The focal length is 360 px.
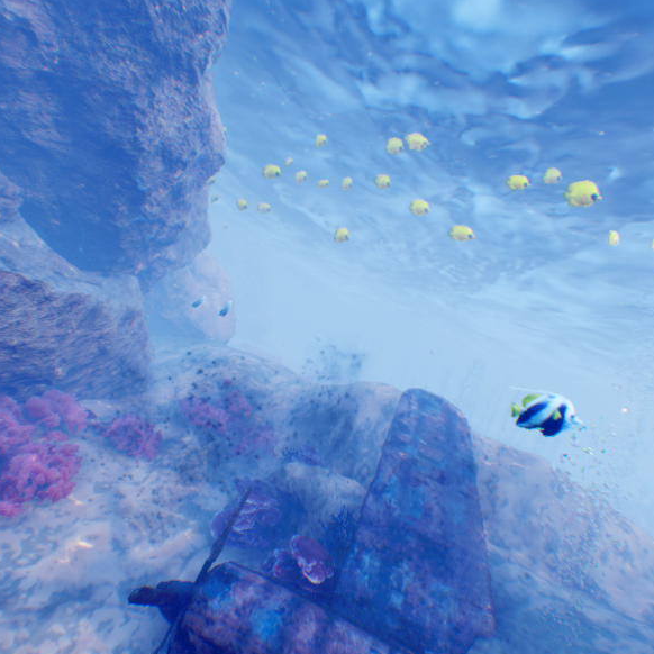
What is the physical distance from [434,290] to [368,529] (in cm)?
3289

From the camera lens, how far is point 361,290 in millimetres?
56237

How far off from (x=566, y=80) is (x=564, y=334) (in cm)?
3028

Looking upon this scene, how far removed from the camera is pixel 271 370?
16.6 metres

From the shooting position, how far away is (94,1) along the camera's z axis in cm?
735

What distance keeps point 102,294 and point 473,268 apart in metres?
23.5

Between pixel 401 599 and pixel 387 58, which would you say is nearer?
pixel 401 599

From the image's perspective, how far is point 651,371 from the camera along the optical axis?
3445 centimetres

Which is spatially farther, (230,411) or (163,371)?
(163,371)

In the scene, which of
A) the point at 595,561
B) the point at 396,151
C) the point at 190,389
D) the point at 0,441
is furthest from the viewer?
the point at 190,389

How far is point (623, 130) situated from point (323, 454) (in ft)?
41.5

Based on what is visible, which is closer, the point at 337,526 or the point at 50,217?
the point at 337,526

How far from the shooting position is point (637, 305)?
20.8 metres

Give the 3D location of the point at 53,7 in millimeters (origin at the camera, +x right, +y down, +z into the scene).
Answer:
(-5669, -6634, 7361)

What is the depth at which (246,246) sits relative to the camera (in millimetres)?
48958

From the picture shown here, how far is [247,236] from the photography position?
161ft

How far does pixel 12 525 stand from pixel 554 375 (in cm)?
7462

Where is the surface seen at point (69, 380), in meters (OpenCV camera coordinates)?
(-6.46, 1.33, 9.08)

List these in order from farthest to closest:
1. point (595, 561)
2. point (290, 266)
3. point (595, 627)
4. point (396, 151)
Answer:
point (290, 266), point (396, 151), point (595, 561), point (595, 627)

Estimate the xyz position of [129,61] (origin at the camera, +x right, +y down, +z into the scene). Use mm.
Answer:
(-4440, -5996, 8014)

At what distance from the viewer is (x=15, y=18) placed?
6.97 metres

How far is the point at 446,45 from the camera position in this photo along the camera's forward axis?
9.44 metres

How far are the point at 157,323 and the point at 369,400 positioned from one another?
13.1 m
